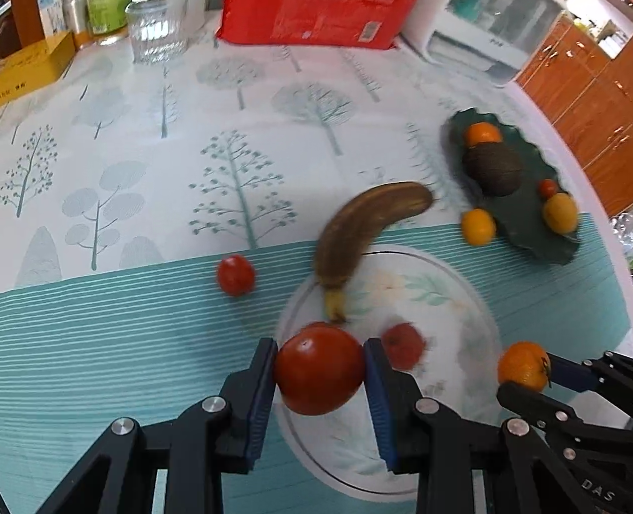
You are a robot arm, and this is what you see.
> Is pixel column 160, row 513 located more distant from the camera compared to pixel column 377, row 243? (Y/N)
N
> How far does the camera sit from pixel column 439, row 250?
26.5 centimetres
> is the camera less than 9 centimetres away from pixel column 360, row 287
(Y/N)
N
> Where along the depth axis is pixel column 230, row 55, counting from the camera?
33.2 centimetres
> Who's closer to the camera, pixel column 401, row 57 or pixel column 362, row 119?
pixel column 362, row 119
